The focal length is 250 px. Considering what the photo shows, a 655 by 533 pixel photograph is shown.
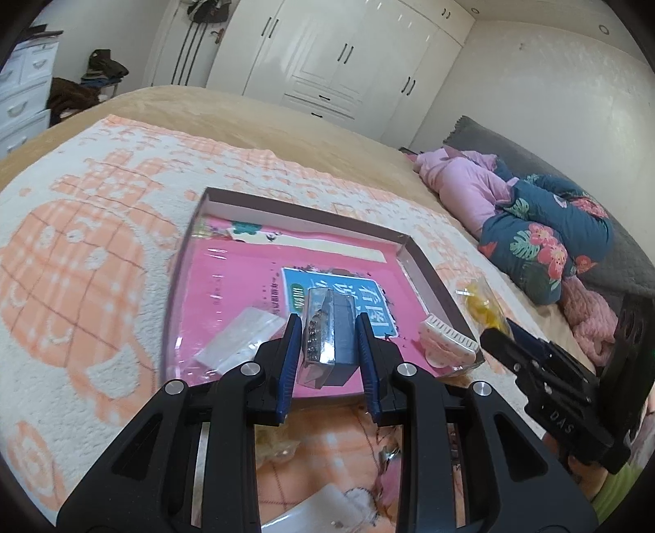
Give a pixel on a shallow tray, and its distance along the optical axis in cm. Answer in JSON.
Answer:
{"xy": [425, 267], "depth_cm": 34.4}

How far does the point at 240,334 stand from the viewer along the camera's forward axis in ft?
0.551

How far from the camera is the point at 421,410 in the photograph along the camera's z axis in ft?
0.183

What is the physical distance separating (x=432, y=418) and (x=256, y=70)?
105.65 inches

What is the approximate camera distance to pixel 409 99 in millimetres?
2329

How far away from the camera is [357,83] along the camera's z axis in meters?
2.137

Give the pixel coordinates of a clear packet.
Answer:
(242,340)

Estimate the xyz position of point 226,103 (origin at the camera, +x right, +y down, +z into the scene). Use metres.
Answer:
(-0.439, -0.690, 0.888)

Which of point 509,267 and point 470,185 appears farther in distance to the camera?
point 470,185

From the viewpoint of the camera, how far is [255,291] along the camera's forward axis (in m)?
0.227

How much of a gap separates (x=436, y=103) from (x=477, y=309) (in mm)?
3097

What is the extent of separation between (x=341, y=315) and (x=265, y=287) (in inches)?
5.60

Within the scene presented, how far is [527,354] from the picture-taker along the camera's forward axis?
0.121 m

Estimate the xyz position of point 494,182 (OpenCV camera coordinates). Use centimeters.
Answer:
(63.8, -29.8, 77.4)

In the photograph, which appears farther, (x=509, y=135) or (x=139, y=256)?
(x=509, y=135)

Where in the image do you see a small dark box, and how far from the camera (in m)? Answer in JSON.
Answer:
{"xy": [342, 332], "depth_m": 0.104}

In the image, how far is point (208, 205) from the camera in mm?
267

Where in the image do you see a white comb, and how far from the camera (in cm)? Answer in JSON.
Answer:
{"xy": [448, 338], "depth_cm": 23.4}

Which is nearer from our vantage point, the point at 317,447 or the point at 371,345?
the point at 371,345

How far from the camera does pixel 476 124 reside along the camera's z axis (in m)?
1.678

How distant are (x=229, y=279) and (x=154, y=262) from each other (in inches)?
3.03
